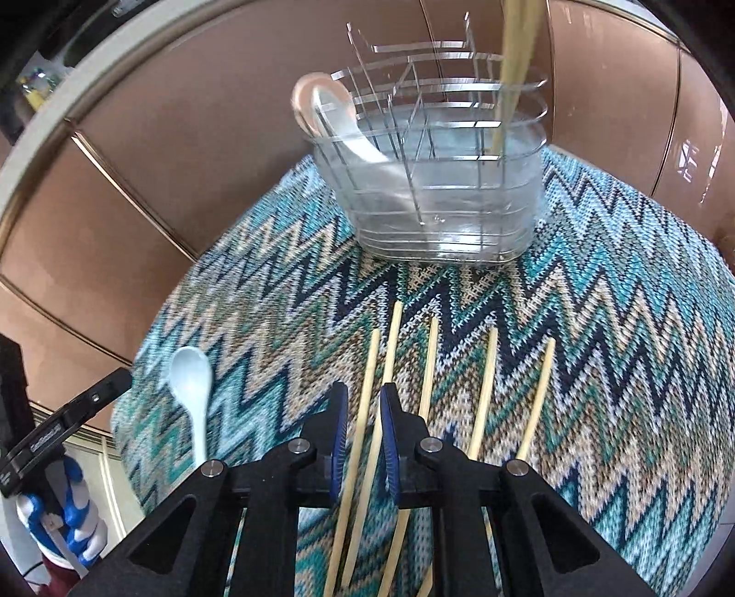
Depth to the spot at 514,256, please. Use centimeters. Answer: 17.6 cm
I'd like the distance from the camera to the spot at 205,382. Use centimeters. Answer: 20.4 cm
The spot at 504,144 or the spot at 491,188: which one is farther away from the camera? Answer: the spot at 491,188
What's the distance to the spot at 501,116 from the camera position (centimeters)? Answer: 8.8 cm
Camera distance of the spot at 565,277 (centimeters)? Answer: 16.5 cm
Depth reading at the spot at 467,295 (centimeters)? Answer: 18.5 cm
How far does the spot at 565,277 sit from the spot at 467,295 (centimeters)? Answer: 7.9 cm
